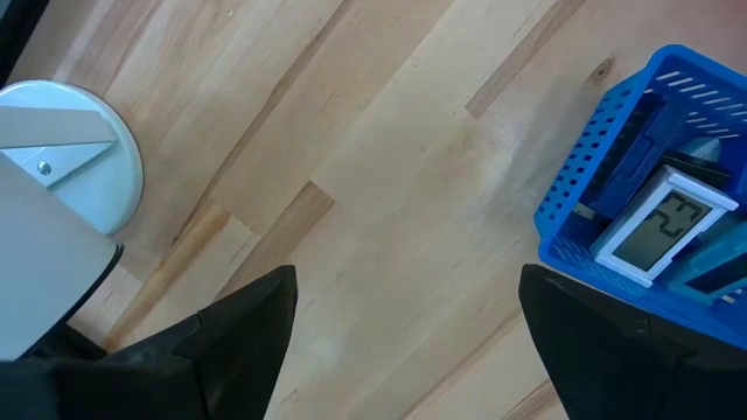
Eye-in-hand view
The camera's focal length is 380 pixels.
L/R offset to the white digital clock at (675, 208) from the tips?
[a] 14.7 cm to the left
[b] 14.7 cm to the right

b

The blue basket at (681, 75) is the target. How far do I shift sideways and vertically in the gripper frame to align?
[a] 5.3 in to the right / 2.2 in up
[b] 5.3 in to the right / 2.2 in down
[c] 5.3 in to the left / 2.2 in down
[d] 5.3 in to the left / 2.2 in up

a

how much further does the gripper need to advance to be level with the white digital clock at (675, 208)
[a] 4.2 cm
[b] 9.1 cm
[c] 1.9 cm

b

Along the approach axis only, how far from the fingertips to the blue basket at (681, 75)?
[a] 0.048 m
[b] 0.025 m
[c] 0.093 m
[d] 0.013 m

c

